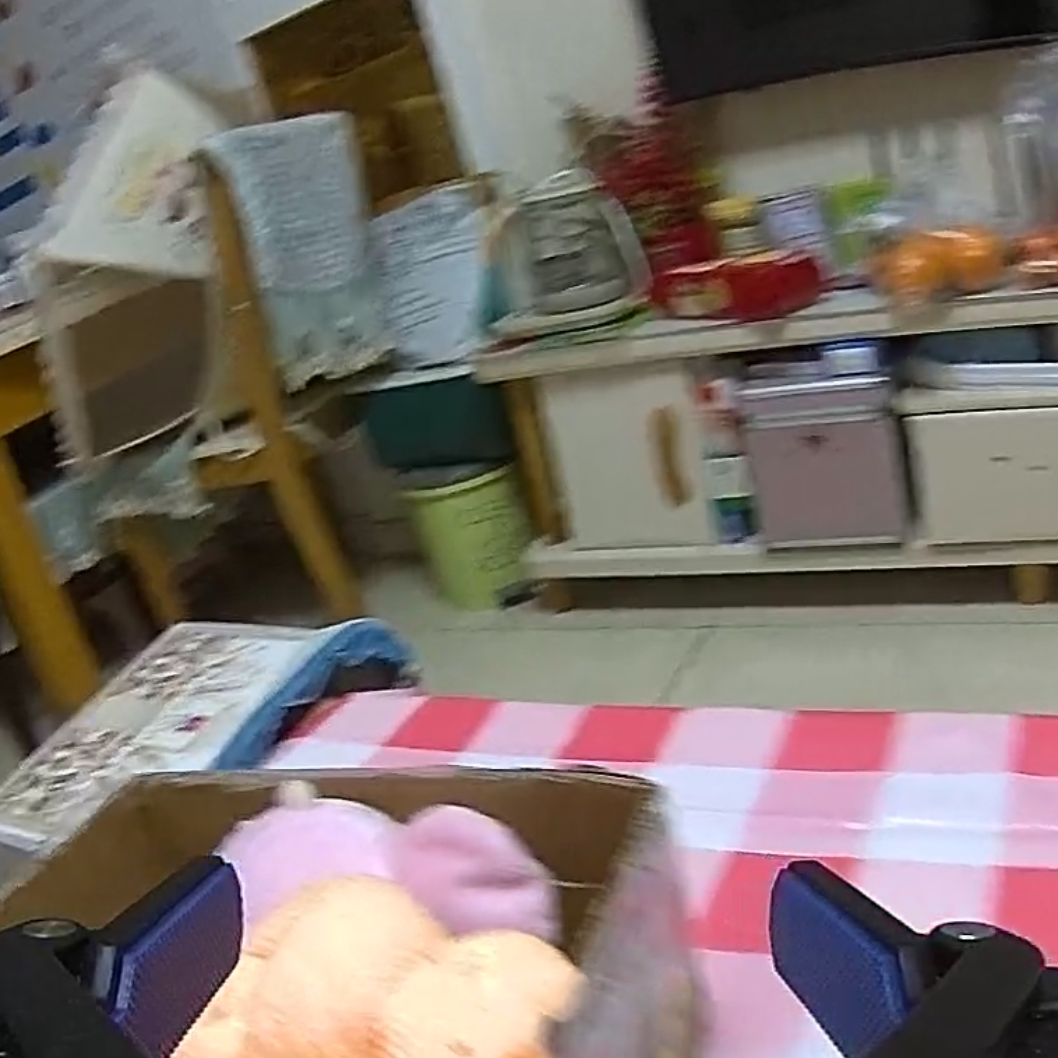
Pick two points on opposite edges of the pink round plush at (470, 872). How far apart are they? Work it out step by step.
True span: about 4.3 cm
Endpoints: (395, 866), (551, 879)
Span in pixels = sqrt((551 - 395)^2 + (879 - 866)^2) = 157 px
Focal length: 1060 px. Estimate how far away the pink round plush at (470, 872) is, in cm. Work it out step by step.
Depth = focal length * true span / span in pixels = 1060 * 4.3 / 157 = 29.0 cm
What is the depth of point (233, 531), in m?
2.15
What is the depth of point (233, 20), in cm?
165.7
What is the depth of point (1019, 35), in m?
1.09
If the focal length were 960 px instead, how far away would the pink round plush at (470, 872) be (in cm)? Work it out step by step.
Depth = focal length * true span / span in pixels = 960 * 4.3 / 157 = 26.3 cm
